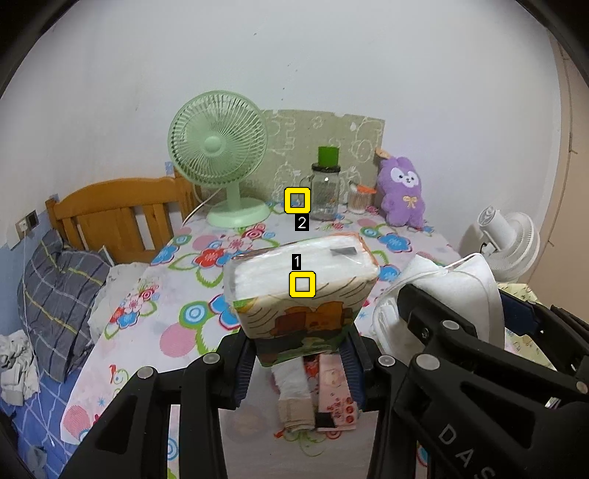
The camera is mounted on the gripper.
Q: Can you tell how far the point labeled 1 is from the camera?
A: Looks like 7 centimeters.
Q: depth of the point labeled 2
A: Depth: 69 centimeters.
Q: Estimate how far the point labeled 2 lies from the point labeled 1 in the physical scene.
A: roughly 65 centimeters
